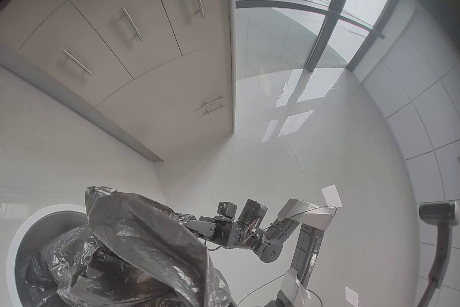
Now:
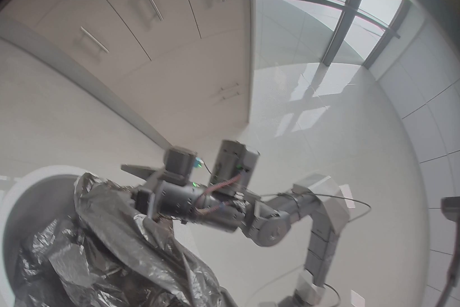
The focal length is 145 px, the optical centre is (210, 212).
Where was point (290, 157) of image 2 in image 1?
[275, 164]
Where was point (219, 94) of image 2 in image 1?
[202, 107]
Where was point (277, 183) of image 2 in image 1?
[263, 190]
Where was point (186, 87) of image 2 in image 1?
[169, 102]
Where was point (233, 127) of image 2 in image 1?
[218, 138]
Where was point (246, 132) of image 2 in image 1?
[231, 141]
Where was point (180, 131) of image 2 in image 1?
[167, 143]
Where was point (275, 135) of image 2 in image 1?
[260, 142]
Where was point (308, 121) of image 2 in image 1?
[292, 127]
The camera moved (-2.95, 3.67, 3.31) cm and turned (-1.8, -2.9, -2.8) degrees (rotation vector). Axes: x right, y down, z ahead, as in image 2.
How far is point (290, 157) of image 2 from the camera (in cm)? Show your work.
Same point in image 1: (275, 164)
Lens distortion: too large to triangulate
Estimated depth ~ 104.1 cm
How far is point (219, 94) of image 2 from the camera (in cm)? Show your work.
Same point in image 1: (202, 107)
Lens distortion: too large to triangulate
Estimated depth ~ 72.5 cm
